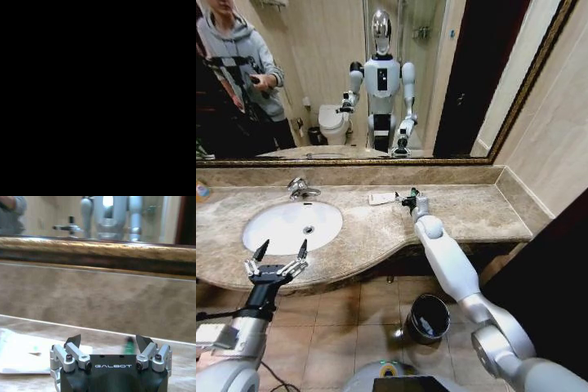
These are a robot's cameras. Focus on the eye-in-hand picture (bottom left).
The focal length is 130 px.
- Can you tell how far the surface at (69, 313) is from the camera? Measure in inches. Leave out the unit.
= 14.7
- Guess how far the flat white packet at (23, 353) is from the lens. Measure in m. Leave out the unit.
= 0.241
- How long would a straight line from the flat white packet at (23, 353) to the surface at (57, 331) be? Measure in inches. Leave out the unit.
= 4.8
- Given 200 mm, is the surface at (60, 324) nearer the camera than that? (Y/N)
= N
